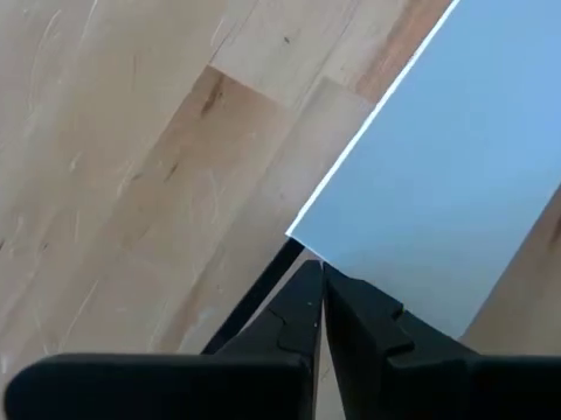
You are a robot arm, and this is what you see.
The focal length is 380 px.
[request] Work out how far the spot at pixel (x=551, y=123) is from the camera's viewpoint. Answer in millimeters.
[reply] Roughly 94 mm.
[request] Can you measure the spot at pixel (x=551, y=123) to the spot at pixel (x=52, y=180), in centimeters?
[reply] Best guess: 18.1 cm.
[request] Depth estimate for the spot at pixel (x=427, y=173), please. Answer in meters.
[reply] It's about 0.094 m away.
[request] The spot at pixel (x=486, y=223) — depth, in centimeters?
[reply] The camera is 9.3 cm from the spot at pixel (x=486, y=223).
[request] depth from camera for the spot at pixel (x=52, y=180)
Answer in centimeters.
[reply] Estimated at 16.4 cm.
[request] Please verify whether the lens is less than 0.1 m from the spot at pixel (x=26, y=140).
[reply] No.
